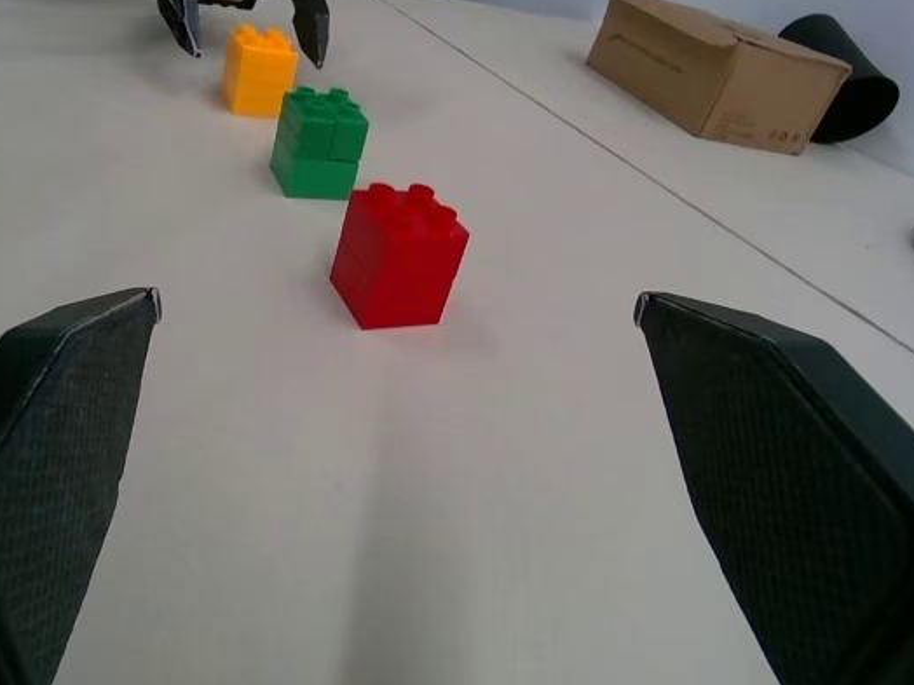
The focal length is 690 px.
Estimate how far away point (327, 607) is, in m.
0.144
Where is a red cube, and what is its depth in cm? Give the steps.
Pixel: (403, 243)
Opposite edges: (382, 326), (417, 185)
Size in the image = √((417 − 382)² + (326 − 185)²) = 145 px
Real size ≈ 5.0 cm
Depth = focal length × real size ÷ size in the image = 690 × 5.0 ÷ 145 = 23.8 cm
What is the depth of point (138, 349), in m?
0.093
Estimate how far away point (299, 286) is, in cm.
24.5
